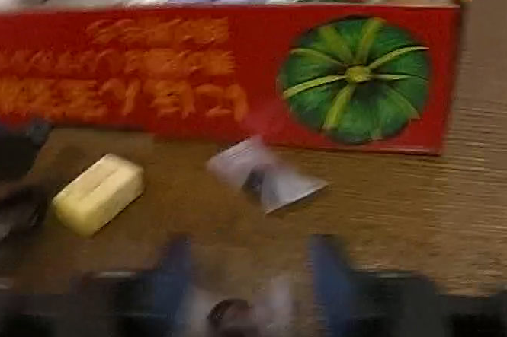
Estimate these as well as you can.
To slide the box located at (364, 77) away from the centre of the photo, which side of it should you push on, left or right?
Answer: Left.
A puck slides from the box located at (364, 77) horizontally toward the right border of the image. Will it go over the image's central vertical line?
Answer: No.
